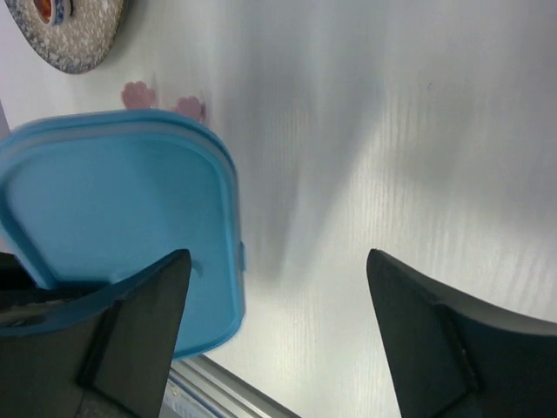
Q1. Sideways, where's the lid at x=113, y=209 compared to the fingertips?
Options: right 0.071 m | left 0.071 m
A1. left 0.071 m

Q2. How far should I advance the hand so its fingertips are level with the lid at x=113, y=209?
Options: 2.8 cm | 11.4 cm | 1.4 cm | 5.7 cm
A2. 1.4 cm

